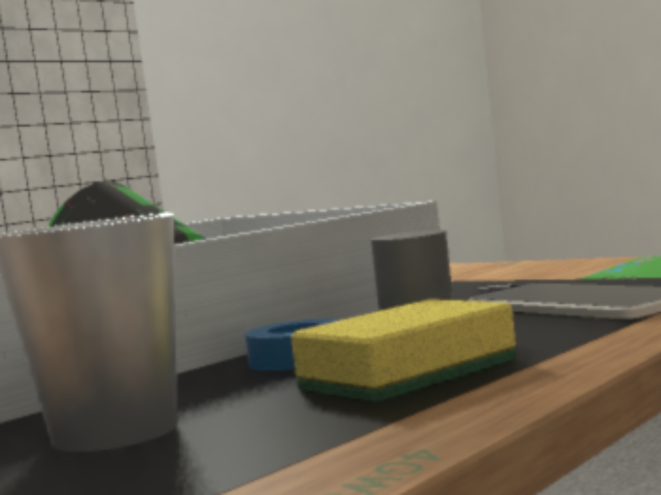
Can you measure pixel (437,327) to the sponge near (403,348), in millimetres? 24mm.
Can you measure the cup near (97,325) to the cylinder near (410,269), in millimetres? 229mm.
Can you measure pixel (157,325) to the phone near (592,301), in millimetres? 302mm.
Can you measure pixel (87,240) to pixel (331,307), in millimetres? 293mm.
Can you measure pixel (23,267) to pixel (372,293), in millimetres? 337mm.
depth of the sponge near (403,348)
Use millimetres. 483mm.
